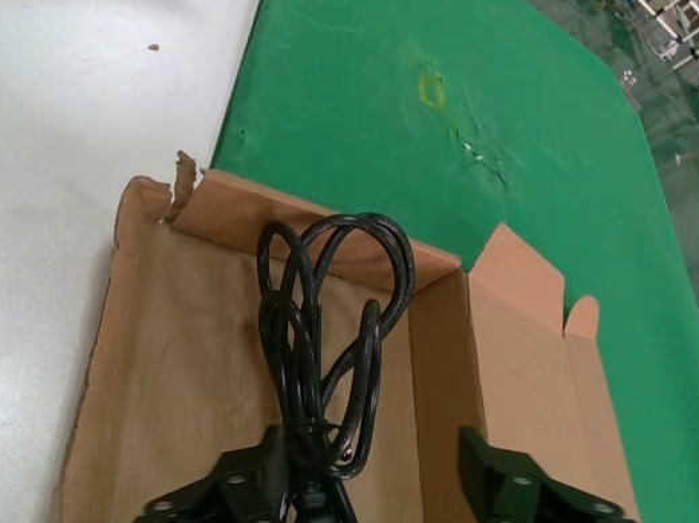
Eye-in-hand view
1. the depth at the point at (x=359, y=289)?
344 mm
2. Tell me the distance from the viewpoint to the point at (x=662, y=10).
3909 mm
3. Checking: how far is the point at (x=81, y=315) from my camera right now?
248 mm
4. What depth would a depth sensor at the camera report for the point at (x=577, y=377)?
446 mm
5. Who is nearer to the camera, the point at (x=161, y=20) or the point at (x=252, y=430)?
The point at (x=252, y=430)
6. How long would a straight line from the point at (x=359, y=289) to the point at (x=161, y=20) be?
227 mm
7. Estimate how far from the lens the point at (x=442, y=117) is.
488 mm
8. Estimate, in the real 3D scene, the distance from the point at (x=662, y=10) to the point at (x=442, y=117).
4460 mm
